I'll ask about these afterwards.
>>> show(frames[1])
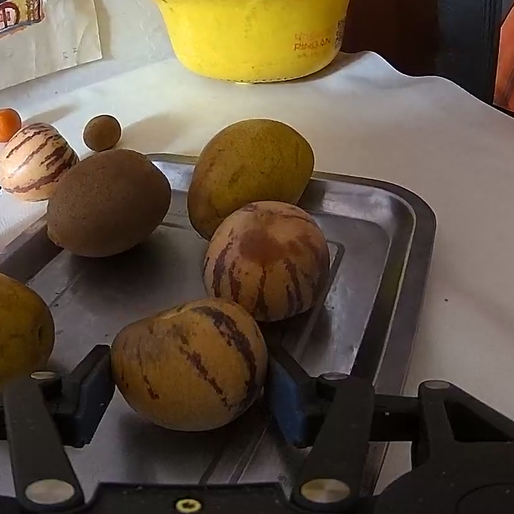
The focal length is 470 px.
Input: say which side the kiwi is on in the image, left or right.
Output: left
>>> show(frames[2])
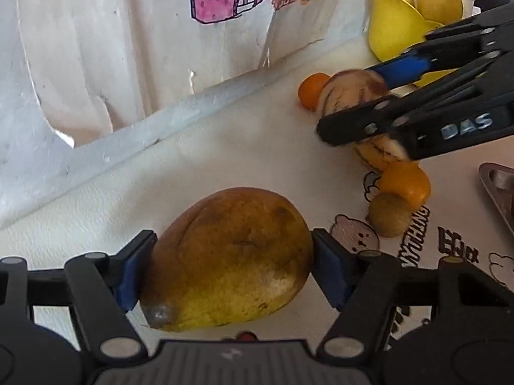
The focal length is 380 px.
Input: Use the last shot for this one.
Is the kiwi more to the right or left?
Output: right
